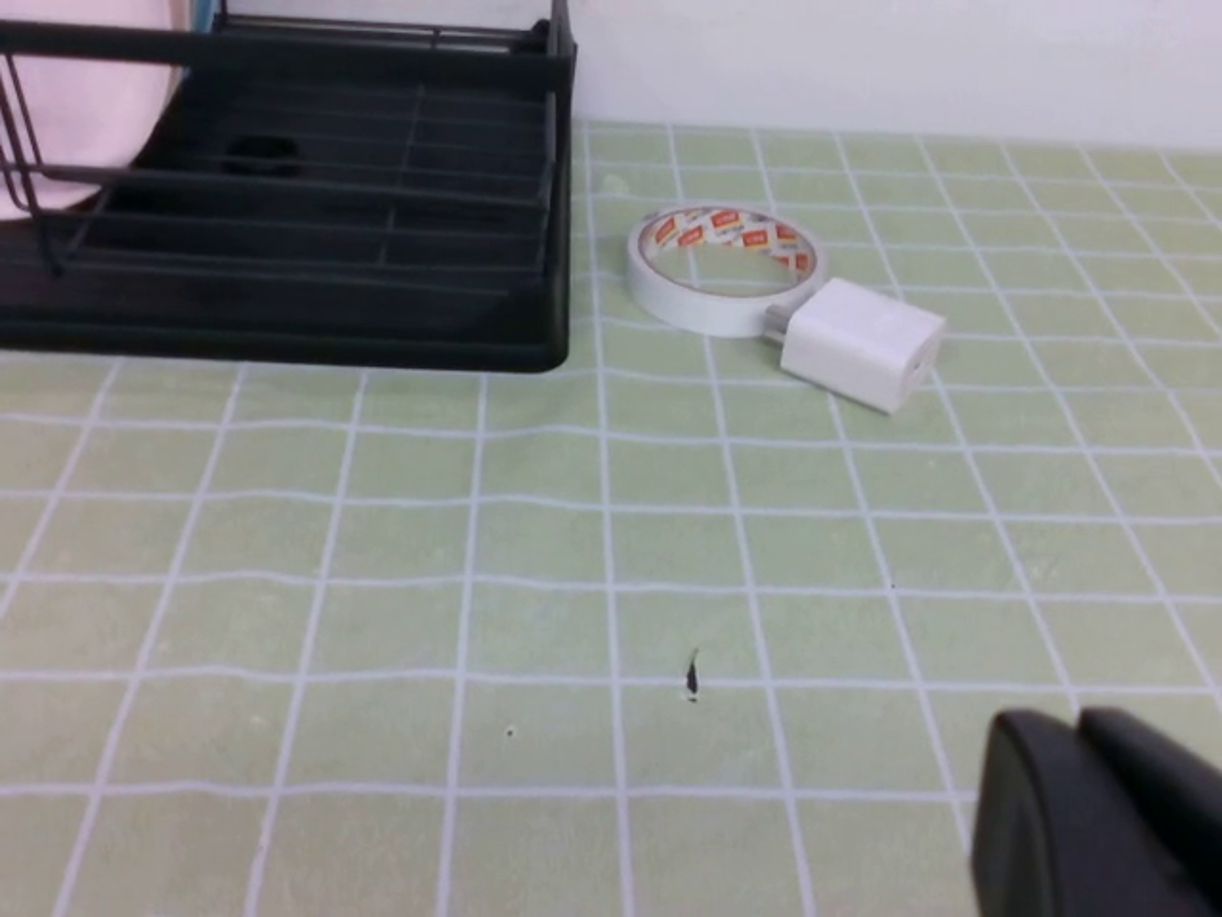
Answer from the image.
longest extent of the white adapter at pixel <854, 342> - 7.0 centimetres
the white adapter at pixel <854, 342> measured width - 4.5 centimetres
